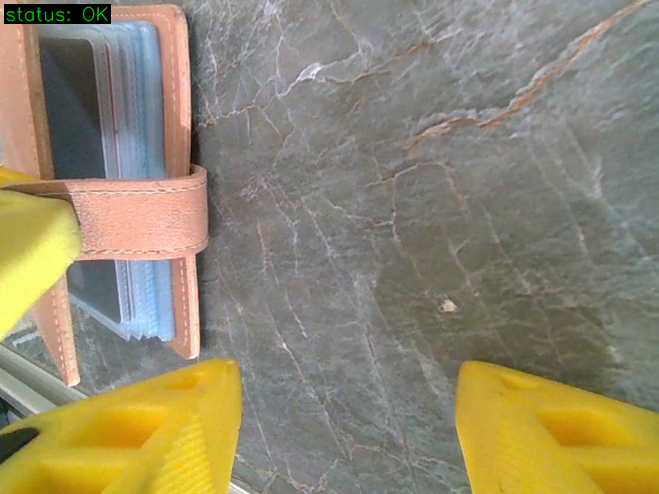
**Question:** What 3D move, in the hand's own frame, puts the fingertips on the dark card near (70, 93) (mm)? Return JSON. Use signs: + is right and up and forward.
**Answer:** {"right_mm": -70, "up_mm": 48, "forward_mm": 46}

